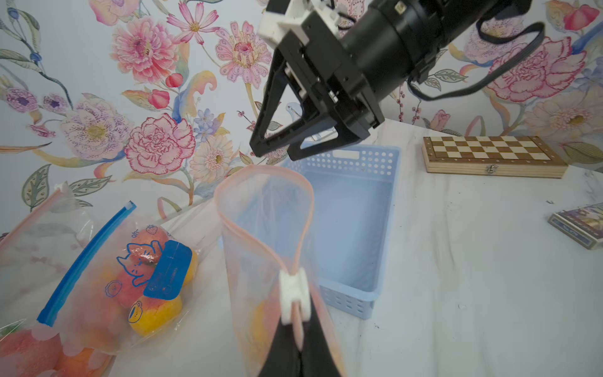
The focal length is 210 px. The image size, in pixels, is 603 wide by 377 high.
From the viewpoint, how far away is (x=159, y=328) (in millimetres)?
307

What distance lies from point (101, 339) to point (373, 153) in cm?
54.3

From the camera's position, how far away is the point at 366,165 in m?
0.51

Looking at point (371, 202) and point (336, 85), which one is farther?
point (371, 202)

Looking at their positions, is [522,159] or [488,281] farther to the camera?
[522,159]

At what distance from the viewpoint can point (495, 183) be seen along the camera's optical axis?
451 millimetres

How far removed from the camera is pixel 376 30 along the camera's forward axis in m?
0.13

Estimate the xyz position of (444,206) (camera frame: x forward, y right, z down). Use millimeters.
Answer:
(424, 292, 43)

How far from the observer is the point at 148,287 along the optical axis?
31.0 cm

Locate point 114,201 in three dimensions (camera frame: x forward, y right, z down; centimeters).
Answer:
(49.3, -43.1, 3.9)

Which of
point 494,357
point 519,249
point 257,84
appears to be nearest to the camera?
point 494,357

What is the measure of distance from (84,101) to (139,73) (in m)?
0.11

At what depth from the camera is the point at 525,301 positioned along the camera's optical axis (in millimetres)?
282

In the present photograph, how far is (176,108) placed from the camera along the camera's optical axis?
50.5 cm

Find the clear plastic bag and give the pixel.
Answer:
(251,248)

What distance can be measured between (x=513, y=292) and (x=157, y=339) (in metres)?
0.52

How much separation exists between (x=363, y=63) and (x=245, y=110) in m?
0.52

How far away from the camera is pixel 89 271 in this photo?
27.9 centimetres
